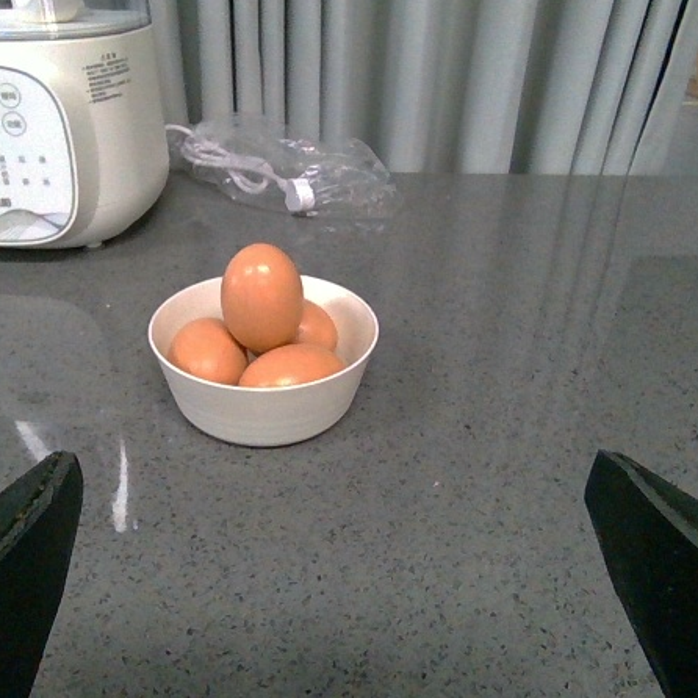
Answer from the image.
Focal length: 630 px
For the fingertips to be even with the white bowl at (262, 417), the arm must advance 154 mm.
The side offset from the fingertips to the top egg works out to 14 mm to the left.
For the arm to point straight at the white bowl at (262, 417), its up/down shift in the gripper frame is 110 mm down.
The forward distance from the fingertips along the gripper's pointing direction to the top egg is 197 mm.
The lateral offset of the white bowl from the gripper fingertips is 14 mm to the left.
